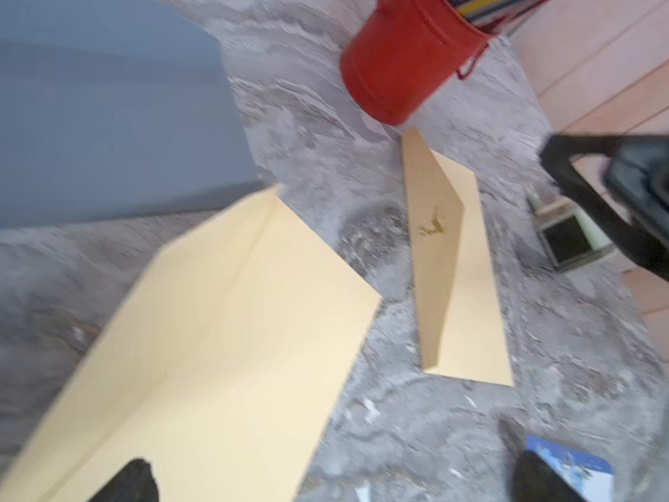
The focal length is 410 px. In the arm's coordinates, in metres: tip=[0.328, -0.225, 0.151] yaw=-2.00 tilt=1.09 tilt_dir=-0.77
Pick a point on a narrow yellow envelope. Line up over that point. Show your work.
Narrow yellow envelope: at (460, 320)
Going straight down, the gripper lands at: (182, 481)
Gap right in the image ~ 0.214 m
Gap up in the image ~ 0.114 m
Image right, in the arm's axes = (cos(yaw), sin(yaw)) = (cos(-2.00), sin(-2.00)) = (-0.416, -0.909)
Image up, in the arm's axes = (-sin(yaw), cos(yaw)) = (0.909, -0.416)
Move = gap right * image right + gap up * image up = 0.214 * (-0.416, -0.909) + 0.114 * (0.909, -0.416) = (0.015, -0.242) m
Goal = tip + move = (0.328, -0.225) + (0.015, -0.242) = (0.343, -0.467) m
Length of the move = sqrt(0.015**2 + (-0.242)**2) = 0.242 m
Lined up already (within 0.02 m)? 0.242 >= 0.02, so no
